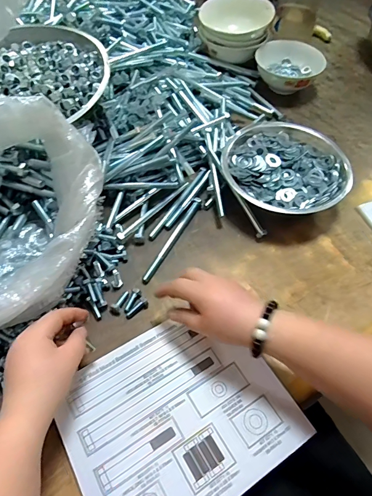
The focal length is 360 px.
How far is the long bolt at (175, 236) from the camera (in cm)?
50.3
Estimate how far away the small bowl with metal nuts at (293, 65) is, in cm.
69.7
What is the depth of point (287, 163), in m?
0.514
